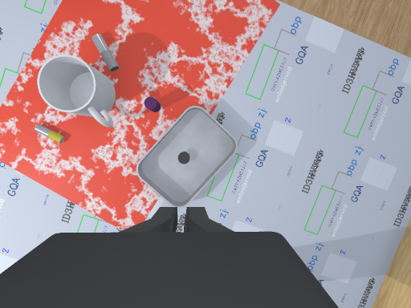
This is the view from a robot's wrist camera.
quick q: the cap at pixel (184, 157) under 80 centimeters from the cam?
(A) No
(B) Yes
B

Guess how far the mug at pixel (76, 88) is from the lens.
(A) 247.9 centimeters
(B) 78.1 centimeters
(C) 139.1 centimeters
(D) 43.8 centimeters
D

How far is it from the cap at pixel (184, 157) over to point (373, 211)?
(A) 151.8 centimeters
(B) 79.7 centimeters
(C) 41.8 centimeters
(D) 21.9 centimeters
C

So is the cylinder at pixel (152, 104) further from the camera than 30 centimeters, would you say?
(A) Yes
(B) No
A

